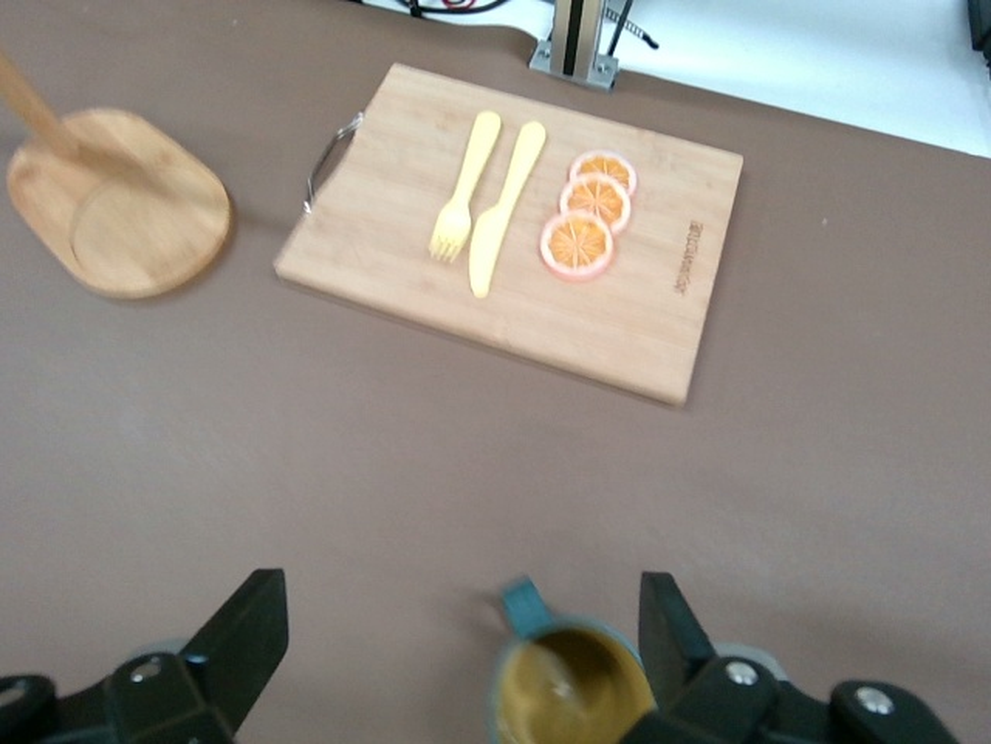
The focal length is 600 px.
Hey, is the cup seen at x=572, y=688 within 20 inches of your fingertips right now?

Yes.

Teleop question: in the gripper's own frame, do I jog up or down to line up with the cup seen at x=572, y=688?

Down.

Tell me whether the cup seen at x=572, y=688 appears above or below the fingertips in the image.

Below.

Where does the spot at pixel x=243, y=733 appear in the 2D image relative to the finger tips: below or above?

Below.

